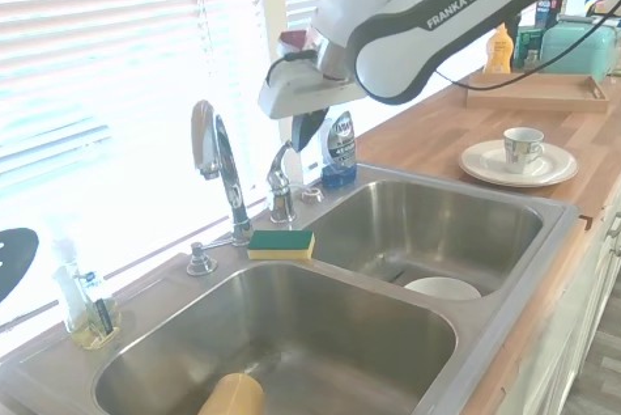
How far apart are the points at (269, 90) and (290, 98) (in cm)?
3.2
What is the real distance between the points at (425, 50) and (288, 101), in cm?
23.4
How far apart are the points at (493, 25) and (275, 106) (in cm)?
30.9
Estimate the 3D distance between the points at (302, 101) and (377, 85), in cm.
18.2
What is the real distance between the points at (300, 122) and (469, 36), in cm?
33.7
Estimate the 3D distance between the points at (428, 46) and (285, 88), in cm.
21.9
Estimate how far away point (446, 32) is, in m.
0.529
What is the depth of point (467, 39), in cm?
53.0
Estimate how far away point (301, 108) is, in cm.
73.3
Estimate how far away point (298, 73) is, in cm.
67.2
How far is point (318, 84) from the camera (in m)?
0.719
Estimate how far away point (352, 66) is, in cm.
58.5
